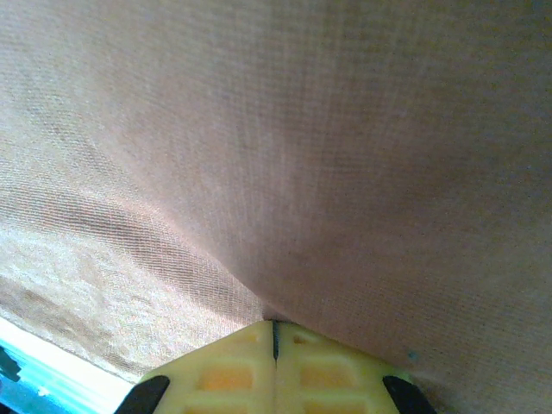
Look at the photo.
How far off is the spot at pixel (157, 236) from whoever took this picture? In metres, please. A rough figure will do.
approximately 0.09 meters
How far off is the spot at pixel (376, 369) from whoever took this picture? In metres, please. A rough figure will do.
approximately 0.07 meters
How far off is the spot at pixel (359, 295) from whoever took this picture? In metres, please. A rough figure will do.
approximately 0.07 meters
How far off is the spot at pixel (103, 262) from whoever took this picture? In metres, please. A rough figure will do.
approximately 0.11 meters
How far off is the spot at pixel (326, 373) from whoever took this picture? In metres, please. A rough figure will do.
approximately 0.07 meters
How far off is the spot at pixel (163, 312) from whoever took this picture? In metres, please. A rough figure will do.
approximately 0.11 meters
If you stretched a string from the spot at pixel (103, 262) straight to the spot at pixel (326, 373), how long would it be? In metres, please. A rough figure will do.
approximately 0.08 meters
